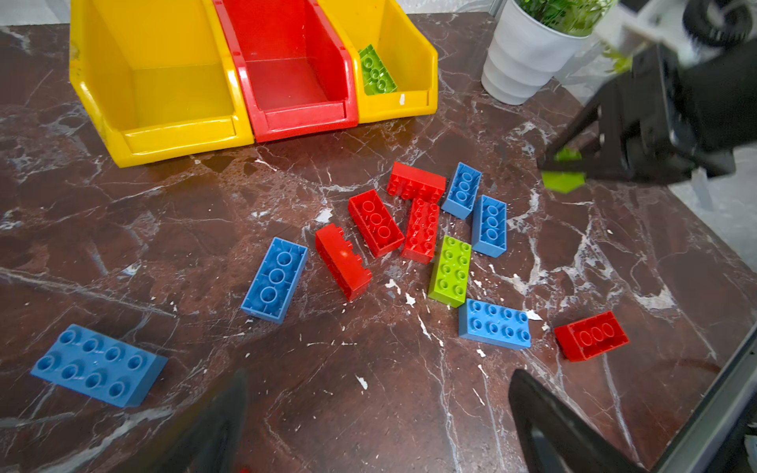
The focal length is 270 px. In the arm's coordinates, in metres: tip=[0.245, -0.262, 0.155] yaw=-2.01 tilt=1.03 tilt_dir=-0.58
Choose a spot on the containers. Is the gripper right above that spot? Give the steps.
Containers: at (180, 133)
Going straight down, the gripper lands at: (337, 397)
Error right in the image: about -0.168 m
Error up in the image: about 0.204 m
Image right, in the arm's axes = (cos(yaw), sin(yaw)) = (cos(-2.01), sin(-2.01)) = (-0.425, -0.905)
Image up, in the arm's axes = (-sin(yaw), cos(yaw)) = (0.905, -0.425)
Move = error right * image right + error up * image up = -0.168 * (-0.425, -0.905) + 0.204 * (0.905, -0.425) = (0.256, 0.065) m
Target = tip + move = (0.245, -0.262) + (0.256, 0.065) = (0.501, -0.197) m
Distance to move = sqrt(0.256^2 + 0.065^2) = 0.264 m
Lined up (within 0.02 m)? 0.264 >= 0.02, so no
